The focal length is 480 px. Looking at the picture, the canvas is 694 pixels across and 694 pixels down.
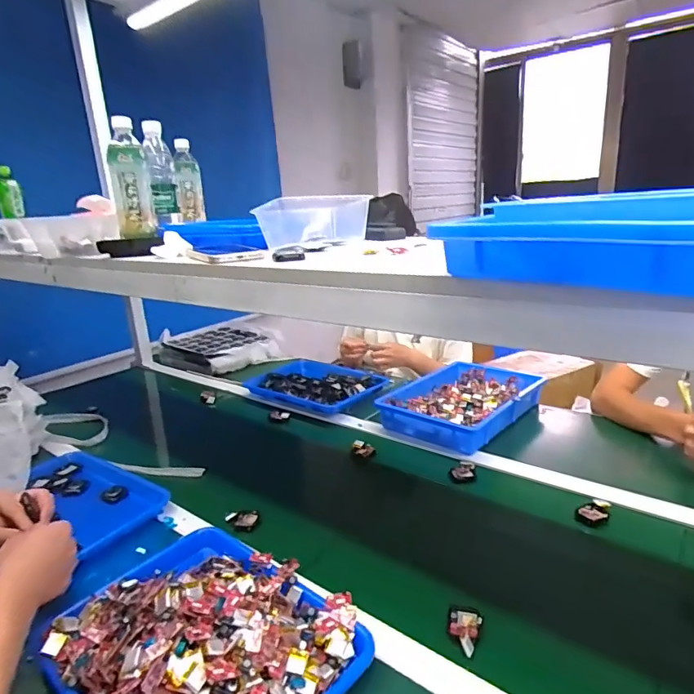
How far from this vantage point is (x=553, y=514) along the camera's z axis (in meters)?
0.738

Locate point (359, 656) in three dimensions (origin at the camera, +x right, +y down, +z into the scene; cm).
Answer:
(1.3, 31.9, 50.0)

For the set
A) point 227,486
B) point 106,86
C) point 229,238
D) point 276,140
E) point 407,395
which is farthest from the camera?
point 276,140

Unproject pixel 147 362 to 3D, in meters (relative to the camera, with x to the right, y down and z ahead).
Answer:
(-0.610, 0.046, 1.477)

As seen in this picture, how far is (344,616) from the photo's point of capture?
21.01 inches

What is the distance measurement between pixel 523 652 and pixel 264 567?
31.3 cm

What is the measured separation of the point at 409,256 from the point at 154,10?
1267 millimetres

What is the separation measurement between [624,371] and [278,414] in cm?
75.6

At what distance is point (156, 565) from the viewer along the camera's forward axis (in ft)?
2.118

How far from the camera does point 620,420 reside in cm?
96.4

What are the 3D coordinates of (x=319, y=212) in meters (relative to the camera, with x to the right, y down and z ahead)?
(-0.039, -0.190, 0.684)

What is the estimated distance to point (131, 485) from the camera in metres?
0.858

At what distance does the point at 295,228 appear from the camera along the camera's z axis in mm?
676

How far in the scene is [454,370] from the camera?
4.009 feet

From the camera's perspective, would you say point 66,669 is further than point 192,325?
No

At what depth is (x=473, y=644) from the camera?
53.0 cm

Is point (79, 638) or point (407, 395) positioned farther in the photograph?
point (407, 395)

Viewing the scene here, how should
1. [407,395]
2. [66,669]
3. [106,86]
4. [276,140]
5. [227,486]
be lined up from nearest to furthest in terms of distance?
[66,669]
[227,486]
[407,395]
[106,86]
[276,140]

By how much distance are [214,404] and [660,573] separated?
0.965 m

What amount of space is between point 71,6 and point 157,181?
745 millimetres

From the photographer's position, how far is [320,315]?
0.601m

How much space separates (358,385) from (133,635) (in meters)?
0.749

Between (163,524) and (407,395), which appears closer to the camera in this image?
(163,524)
